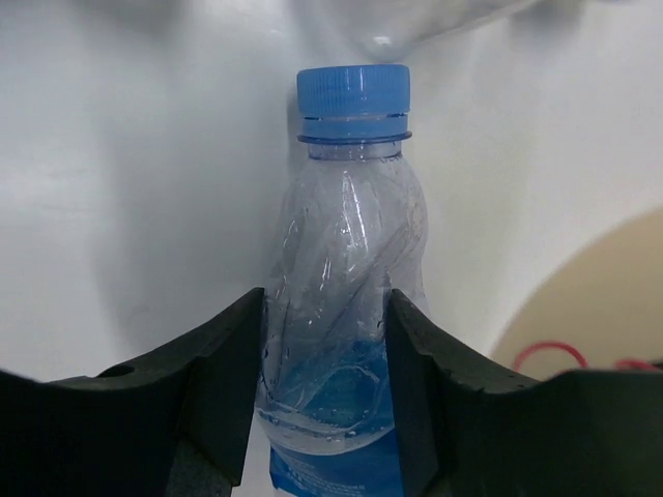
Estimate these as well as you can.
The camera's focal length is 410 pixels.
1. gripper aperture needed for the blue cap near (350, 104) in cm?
1.9
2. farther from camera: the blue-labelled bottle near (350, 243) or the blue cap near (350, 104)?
blue-labelled bottle
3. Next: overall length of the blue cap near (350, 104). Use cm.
3.1
